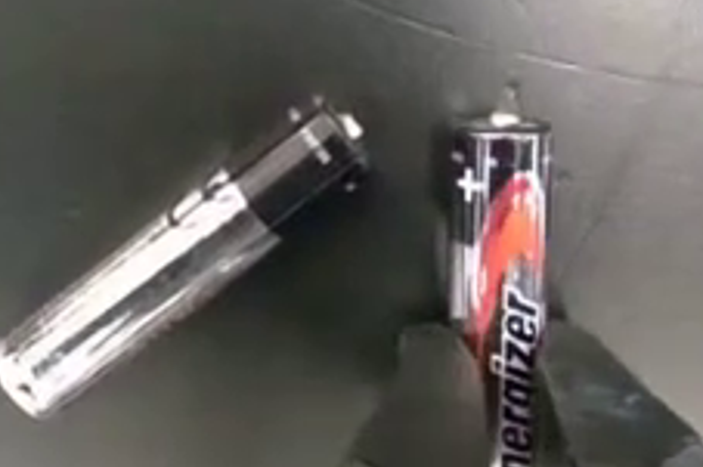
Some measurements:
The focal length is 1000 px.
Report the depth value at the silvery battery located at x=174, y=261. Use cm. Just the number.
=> 10.7
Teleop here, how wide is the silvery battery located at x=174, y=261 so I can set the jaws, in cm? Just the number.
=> 1.0
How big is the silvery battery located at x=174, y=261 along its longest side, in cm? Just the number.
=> 4.8
